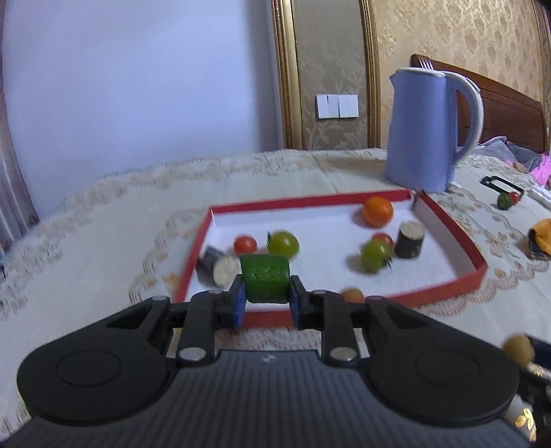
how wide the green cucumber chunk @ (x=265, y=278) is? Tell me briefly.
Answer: That'd be about 1.0 in.
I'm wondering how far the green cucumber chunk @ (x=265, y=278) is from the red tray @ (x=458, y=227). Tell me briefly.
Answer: About 10.7 in apart.
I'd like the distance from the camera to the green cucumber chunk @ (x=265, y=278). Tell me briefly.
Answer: I'd say 5.1 in.
